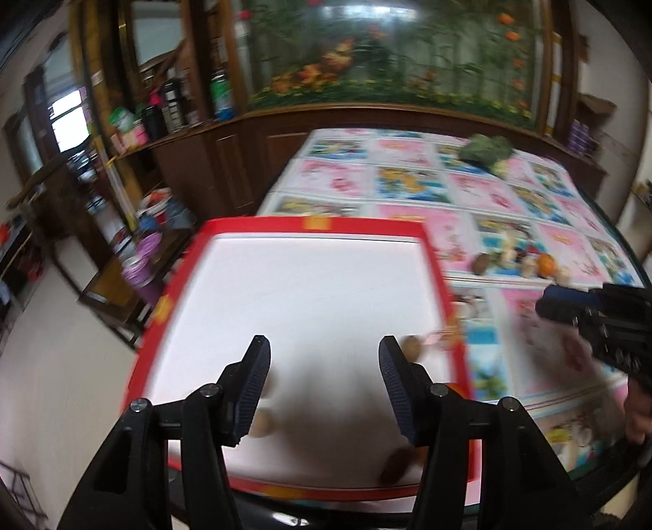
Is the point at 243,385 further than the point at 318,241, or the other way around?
the point at 318,241

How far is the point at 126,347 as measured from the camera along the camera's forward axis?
3.177 ft

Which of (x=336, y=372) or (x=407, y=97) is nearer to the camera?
(x=336, y=372)

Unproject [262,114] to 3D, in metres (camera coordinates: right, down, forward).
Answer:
(-0.343, -0.827, 1.186)

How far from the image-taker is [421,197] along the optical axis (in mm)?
375

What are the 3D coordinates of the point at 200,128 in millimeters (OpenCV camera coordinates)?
(-705, -778, 1162)

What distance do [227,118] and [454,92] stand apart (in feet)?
4.167

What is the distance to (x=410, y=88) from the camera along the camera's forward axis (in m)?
1.073

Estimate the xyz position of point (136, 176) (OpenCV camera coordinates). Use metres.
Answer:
(-1.442, -0.697, 1.459)

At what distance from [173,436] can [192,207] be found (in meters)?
1.747

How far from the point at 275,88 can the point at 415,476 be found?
5.138 ft

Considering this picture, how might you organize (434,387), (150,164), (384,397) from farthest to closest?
(150,164) > (384,397) > (434,387)

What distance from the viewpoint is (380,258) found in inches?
10.76

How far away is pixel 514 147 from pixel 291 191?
1446mm

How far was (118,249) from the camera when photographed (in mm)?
808

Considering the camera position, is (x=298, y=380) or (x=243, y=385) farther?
(x=298, y=380)

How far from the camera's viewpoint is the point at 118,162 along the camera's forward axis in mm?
1305

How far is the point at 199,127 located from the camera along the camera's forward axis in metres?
1.172

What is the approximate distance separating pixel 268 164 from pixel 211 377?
1.456 metres

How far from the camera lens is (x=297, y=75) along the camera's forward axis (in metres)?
1.081

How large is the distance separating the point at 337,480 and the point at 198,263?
25.5 cm

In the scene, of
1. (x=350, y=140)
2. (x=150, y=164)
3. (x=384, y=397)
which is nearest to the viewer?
(x=384, y=397)

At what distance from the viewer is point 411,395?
0.242 ft
